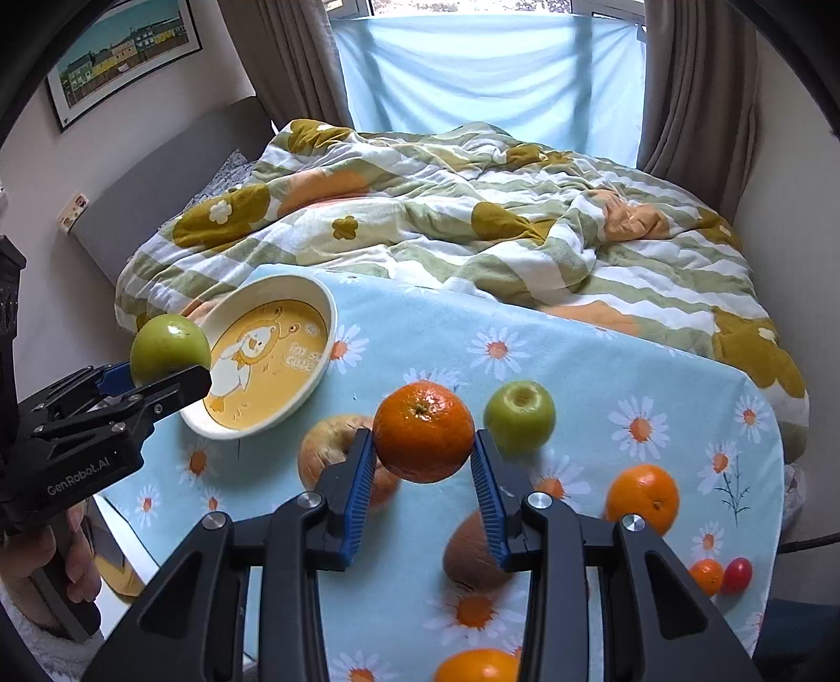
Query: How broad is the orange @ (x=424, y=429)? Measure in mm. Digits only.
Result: 36
